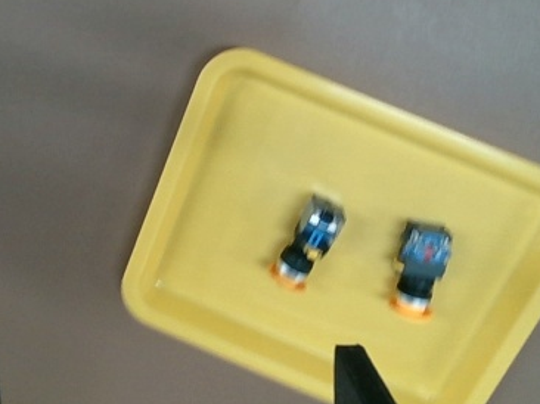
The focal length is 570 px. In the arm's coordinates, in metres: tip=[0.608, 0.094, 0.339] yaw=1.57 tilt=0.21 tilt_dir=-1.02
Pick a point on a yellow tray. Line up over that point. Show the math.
Yellow tray: at (275, 134)
Going straight down, the gripper lands at: (258, 129)
Offset right in the picture ≈ 0.014 m
Offset up in the picture ≈ -0.005 m
Picture right, in the arm's axes = (cos(yaw), sin(yaw)) = (cos(1.57), sin(1.57)) = (0.001, 1.000)
Picture up, in the arm's axes = (-sin(yaw), cos(yaw)) = (-1.000, 0.001)
Move = offset right × picture right + offset up × picture up = 0.014 × (0.001, 1.000) + (-0.005) × (-1.000, 0.001) = (0.005, 0.014) m
Target = tip + move = (0.608, 0.094) + (0.005, 0.014) = (0.613, 0.108) m
Distance to move = √(0.005² + 0.014²) = 0.015 m
Already lined up (within 0.02 m)? 0.015 < 0.02, so yes
